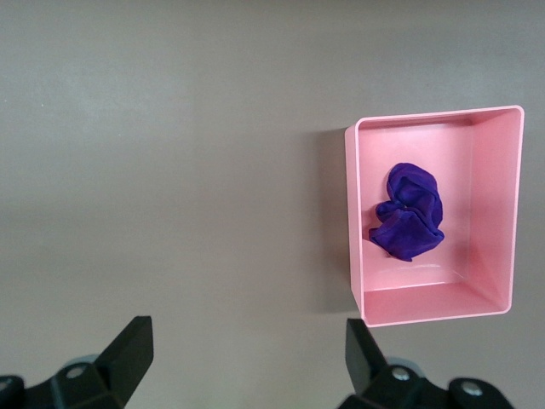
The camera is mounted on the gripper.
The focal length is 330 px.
The cloth at x=408, y=213 has a depth from the camera of 0.520 m.
The pink bin at x=352, y=213 and the spot at x=292, y=331 differ in depth, and the closer of them is the pink bin at x=352, y=213.
From the spot at x=243, y=393 to the spot at x=292, y=331 it is 0.162 m.
The spot at x=243, y=393 is at a depth of 0.641 m.
Comparing how far the spot at x=20, y=353 and the spot at x=357, y=245 are from the camera, the nearer is the spot at x=357, y=245.
The spot at x=299, y=181 lies at roughly 0.564 m from the camera.
The picture puts the spot at x=289, y=111 at a depth of 0.541 m.
